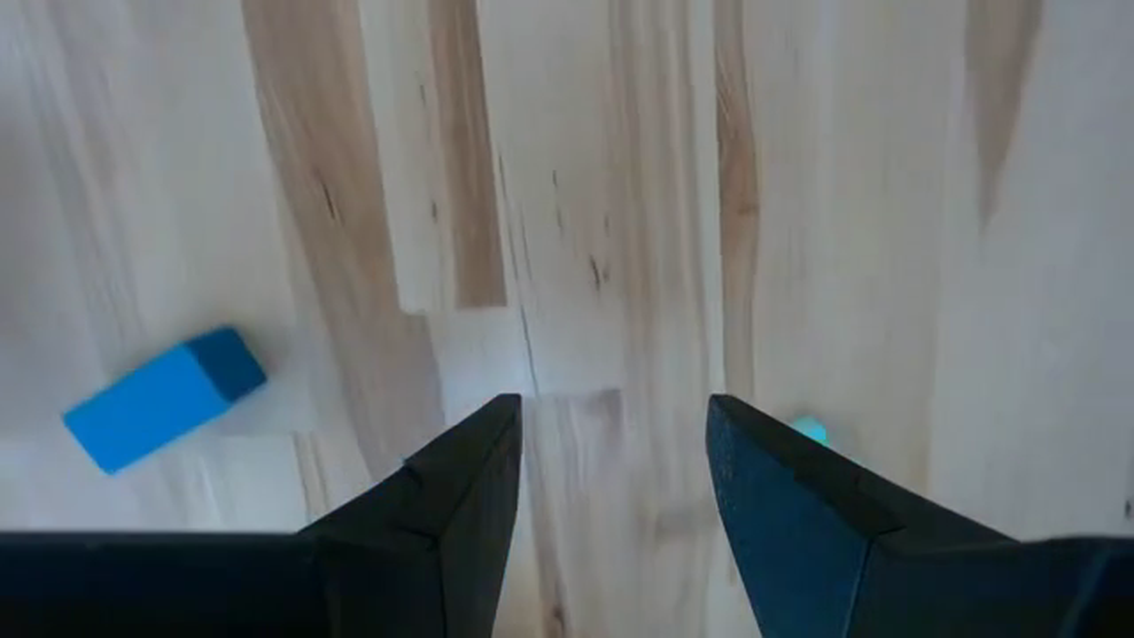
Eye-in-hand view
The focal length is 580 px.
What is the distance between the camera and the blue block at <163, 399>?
Around 20.9 cm

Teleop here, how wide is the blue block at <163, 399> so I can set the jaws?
Around 3.0 cm

